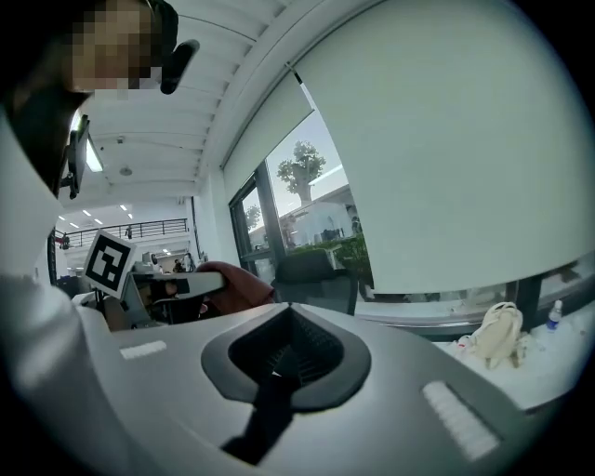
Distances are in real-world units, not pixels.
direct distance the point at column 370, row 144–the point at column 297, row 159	24.3 inches
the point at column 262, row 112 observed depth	45.7 inches
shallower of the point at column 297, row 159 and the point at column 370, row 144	The point at column 370, row 144
